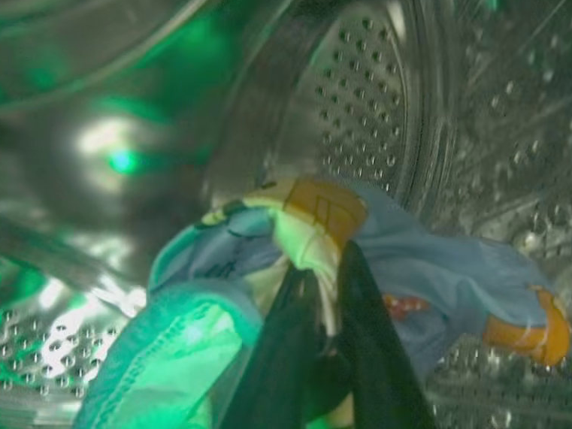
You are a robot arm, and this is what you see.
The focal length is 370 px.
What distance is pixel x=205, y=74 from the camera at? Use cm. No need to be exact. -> 24
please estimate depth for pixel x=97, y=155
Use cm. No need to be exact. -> 26
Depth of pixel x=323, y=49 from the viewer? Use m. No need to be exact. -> 0.26
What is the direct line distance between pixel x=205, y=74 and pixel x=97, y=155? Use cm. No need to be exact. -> 9
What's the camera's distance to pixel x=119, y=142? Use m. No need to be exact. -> 0.25
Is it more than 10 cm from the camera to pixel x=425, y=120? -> yes
